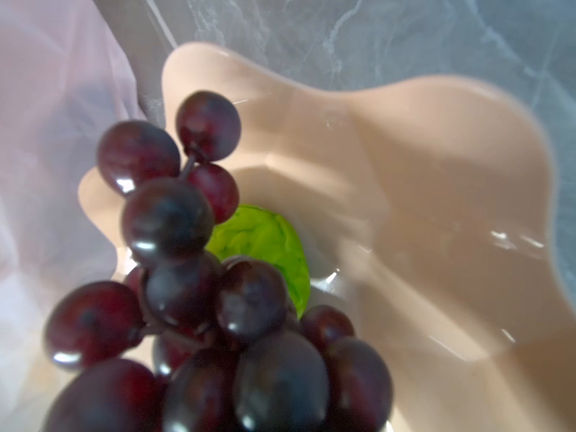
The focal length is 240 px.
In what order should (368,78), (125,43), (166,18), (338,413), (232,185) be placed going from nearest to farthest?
(338,413)
(232,185)
(368,78)
(166,18)
(125,43)

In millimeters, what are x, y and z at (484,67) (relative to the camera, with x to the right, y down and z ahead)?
(84, -60, 101)

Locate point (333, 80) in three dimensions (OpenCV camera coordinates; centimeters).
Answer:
(2.5, -6.9, 13.0)

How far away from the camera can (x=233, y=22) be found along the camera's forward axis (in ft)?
0.496

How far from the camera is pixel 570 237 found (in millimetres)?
96

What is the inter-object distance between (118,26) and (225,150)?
0.670 feet

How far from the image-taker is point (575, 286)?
96 mm

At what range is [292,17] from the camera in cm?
13.4

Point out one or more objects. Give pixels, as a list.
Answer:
- grapes (179, 292)

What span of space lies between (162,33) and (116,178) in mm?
162

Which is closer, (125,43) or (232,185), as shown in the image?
(232,185)

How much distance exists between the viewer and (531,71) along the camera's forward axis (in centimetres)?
9.5

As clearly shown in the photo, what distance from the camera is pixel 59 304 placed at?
69mm

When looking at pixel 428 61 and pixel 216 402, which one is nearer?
pixel 216 402

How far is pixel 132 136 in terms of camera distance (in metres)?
0.074

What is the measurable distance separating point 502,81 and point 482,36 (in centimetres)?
2.0

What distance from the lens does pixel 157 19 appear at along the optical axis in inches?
7.09

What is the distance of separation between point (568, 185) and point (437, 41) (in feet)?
0.256
